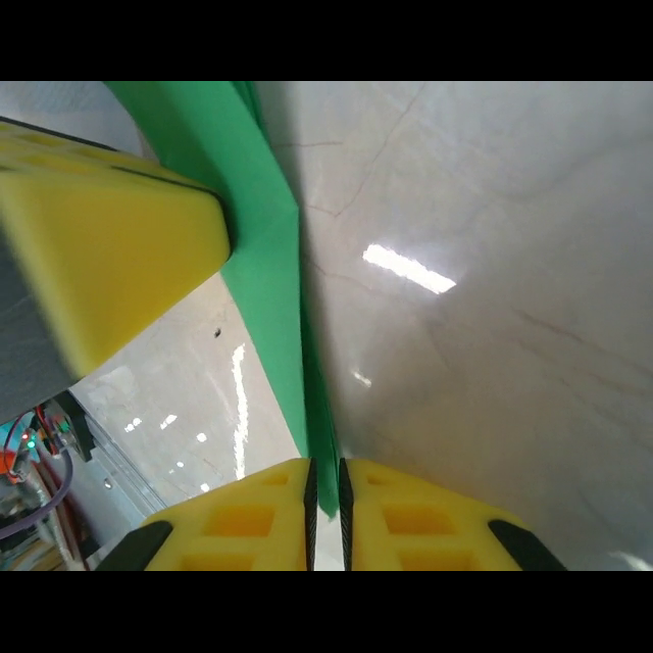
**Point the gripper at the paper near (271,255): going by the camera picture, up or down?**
up

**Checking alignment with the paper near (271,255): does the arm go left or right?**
left

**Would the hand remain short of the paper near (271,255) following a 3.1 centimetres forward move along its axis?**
no

